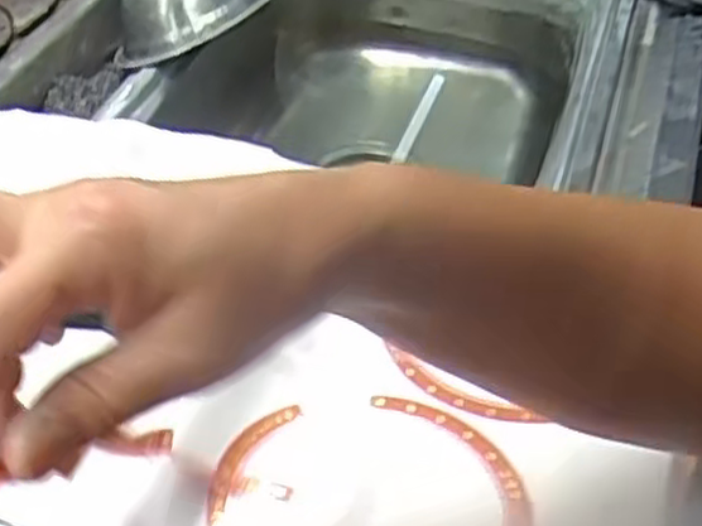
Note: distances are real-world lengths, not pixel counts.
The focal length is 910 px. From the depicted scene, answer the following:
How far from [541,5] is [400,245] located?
734mm

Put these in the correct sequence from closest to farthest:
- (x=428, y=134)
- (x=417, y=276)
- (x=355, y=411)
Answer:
(x=417, y=276) < (x=355, y=411) < (x=428, y=134)

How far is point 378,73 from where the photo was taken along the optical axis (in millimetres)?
869

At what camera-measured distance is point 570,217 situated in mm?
323

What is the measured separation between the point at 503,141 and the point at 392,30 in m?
0.212

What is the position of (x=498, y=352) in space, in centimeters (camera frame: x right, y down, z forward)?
(4.8, 3.1, 32.0)

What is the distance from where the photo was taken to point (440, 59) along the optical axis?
89.6cm

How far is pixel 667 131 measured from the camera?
0.672m

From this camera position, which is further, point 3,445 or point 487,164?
point 487,164

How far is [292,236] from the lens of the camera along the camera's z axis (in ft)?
0.778

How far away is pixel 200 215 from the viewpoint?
0.746ft

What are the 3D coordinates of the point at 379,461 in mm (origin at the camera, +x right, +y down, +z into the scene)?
(13, 97, 446)

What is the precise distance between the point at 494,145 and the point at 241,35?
0.822ft

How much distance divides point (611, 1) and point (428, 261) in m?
0.601

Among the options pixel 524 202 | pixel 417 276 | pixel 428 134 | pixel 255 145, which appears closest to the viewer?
pixel 417 276

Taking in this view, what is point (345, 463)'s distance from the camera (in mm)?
442

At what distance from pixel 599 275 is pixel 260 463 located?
0.624 ft

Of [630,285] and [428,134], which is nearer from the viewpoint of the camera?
[630,285]

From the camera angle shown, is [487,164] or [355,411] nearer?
[355,411]

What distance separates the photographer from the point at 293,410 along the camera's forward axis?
0.464m

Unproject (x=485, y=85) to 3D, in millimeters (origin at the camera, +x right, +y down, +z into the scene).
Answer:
(111, -152, 845)

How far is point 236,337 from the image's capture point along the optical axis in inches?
9.26

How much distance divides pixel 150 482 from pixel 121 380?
0.192 metres
